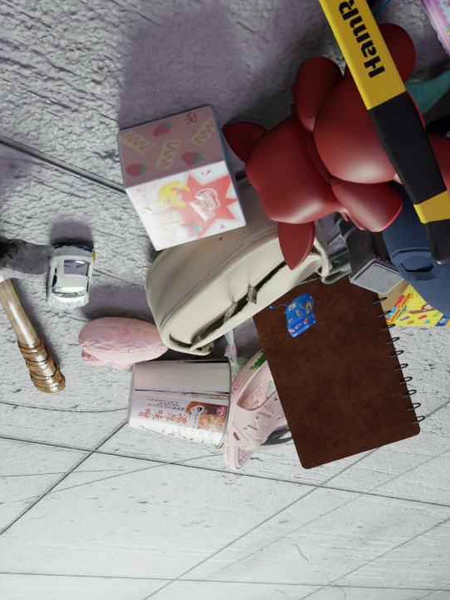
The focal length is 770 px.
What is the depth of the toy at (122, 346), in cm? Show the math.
Opposite edges: (80, 346), (167, 346)
True size ≈ 10.7 cm
Apparent size = 167 − 80 = 87 px
Distance = focal length × true size / apparent size = 770 × 10.7 / 87 = 94.7 cm
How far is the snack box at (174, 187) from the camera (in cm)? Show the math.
Opposite edges: (160, 118), (196, 240)
True size ≈ 12.0 cm
Apparent size = √((196 − 160)² + (240 − 118)²) = 127 px
Distance = focal length × true size / apparent size = 770 × 12.0 / 127 = 72.8 cm
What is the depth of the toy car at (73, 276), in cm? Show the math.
Opposite edges: (70, 244), (70, 309)
True size ≈ 7.2 cm
Apparent size = 309 − 244 = 65 px
Distance = focal length × true size / apparent size = 770 × 7.2 / 65 = 85.3 cm
